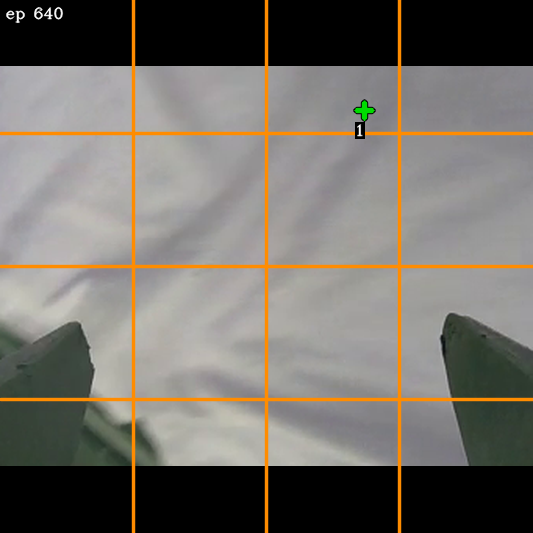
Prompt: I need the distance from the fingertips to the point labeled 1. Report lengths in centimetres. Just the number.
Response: 13.5

